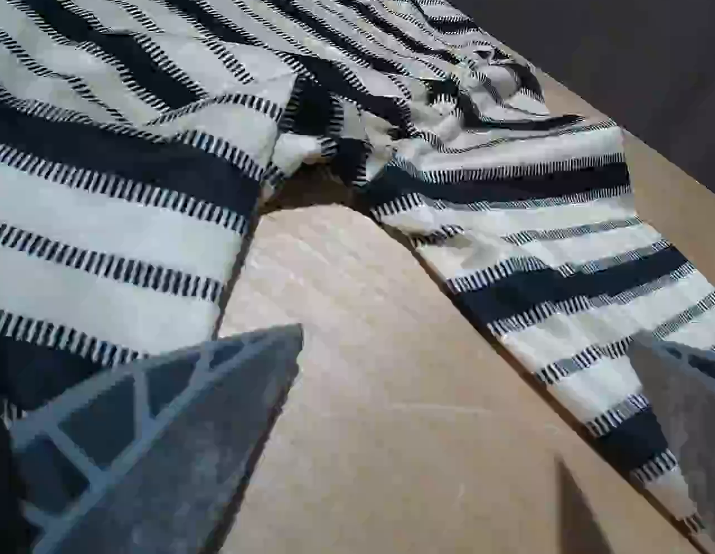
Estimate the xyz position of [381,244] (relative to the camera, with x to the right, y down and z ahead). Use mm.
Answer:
(7, -9, 174)

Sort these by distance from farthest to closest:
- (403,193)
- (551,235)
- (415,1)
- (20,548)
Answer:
(415,1)
(551,235)
(403,193)
(20,548)

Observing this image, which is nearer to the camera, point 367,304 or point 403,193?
point 367,304

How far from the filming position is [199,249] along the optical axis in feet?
0.438

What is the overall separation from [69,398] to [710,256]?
30.7cm

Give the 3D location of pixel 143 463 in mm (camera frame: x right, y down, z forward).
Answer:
(-29, 25, 77)

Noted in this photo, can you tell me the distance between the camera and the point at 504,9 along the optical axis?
898mm

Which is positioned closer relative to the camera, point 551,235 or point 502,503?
point 502,503

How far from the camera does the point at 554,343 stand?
0.535ft

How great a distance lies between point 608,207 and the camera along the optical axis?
0.836ft

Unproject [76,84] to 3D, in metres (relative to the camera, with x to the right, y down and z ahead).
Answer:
(-0.085, -0.055, 0.161)

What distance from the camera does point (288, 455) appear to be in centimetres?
11.9

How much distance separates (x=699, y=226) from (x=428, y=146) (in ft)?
0.654

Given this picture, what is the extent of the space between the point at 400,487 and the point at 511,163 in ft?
0.505

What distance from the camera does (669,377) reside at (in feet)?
0.311

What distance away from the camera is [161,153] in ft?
0.470

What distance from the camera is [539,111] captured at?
0.969 feet

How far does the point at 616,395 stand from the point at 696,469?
0.069 meters

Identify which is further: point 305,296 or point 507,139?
point 507,139

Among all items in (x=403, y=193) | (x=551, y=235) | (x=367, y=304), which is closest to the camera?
(x=367, y=304)

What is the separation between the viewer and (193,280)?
0.130 meters

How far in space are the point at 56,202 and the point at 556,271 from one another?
15.5 cm

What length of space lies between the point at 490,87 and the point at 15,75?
21.6cm
